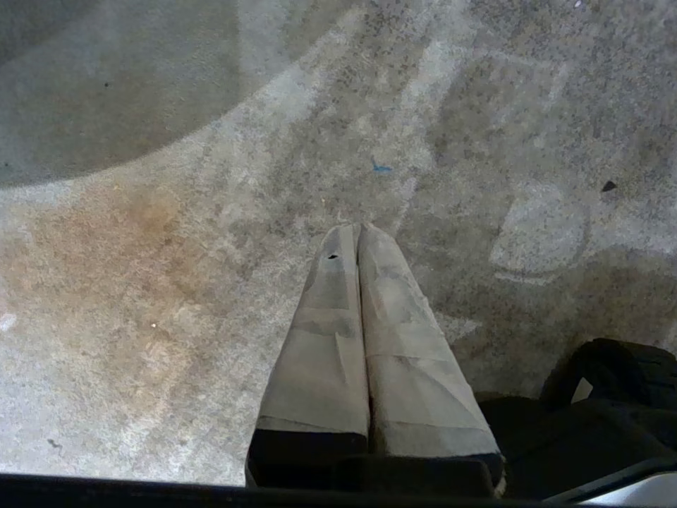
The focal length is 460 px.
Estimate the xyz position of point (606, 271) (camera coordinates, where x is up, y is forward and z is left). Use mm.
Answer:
(-19, 511, -290)

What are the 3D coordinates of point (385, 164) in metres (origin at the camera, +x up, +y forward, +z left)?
(0.091, 0.472, -0.047)

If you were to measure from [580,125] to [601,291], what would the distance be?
0.18 metres

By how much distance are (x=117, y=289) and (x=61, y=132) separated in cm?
17.5

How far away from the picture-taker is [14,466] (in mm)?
556

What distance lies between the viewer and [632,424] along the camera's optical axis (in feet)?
1.05

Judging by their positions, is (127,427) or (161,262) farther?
(127,427)

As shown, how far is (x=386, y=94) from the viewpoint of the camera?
0.45 metres

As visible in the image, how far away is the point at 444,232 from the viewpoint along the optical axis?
0.49 metres

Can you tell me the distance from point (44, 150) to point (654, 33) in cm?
61.0

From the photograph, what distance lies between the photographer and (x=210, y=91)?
44.5cm

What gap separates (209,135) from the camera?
1.498 ft

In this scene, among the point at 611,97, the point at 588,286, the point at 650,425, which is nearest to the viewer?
the point at 650,425

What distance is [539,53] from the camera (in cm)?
44.9

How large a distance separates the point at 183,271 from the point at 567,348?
44.4cm

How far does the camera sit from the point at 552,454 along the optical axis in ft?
1.10

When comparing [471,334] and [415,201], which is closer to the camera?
[415,201]

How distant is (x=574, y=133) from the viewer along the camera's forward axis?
1.542 ft

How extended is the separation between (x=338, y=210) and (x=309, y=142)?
0.08m

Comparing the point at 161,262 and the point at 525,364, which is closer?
the point at 161,262

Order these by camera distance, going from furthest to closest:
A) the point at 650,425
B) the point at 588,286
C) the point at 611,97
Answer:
the point at 588,286 → the point at 611,97 → the point at 650,425

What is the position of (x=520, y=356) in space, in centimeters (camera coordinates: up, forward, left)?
(-11.9, 53.6, -20.9)

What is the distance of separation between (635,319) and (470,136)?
0.930ft
